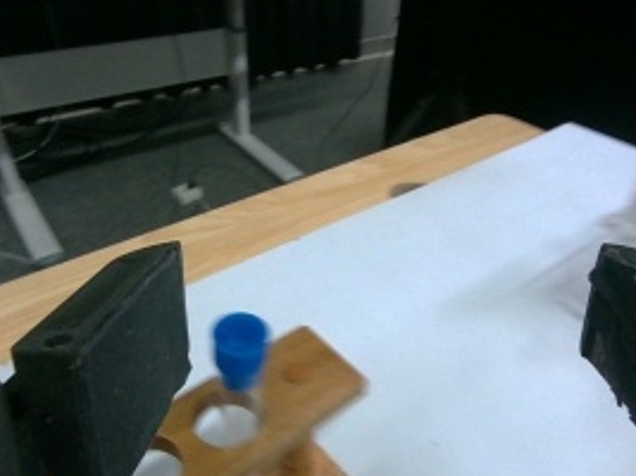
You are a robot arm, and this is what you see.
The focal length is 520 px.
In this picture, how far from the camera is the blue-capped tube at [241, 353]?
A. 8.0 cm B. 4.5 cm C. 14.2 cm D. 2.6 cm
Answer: C. 14.2 cm
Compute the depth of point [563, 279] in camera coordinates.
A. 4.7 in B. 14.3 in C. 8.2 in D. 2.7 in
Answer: B. 14.3 in
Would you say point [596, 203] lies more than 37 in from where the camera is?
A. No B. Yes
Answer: A. No
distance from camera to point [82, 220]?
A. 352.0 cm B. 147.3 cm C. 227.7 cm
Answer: B. 147.3 cm
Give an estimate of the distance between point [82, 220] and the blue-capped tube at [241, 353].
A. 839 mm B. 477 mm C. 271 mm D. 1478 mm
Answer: D. 1478 mm
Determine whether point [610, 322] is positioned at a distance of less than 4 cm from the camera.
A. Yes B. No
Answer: B. No
